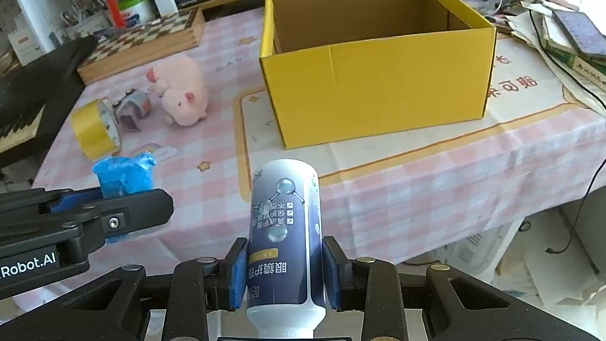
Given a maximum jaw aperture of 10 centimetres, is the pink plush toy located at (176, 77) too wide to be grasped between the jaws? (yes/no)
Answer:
no
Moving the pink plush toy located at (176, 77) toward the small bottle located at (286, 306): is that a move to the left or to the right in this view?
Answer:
right
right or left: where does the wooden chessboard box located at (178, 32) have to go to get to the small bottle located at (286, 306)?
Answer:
right
